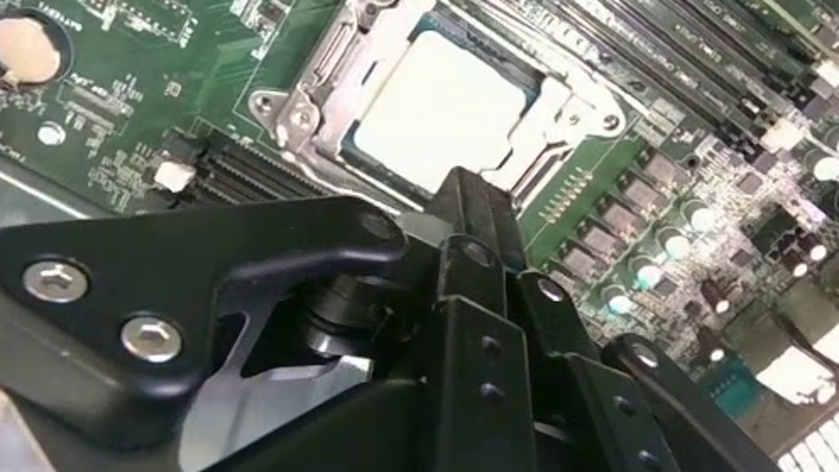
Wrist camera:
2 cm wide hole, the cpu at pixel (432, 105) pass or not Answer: No
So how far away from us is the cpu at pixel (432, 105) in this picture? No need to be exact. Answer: 21 cm
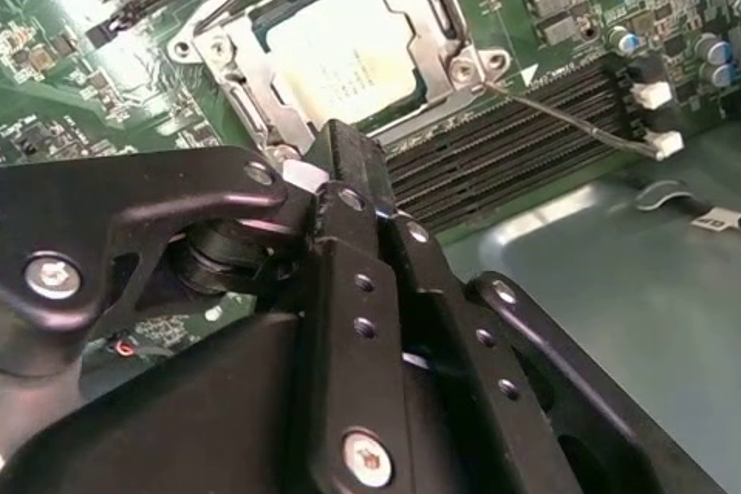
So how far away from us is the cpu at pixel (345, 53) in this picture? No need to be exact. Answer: 21 cm
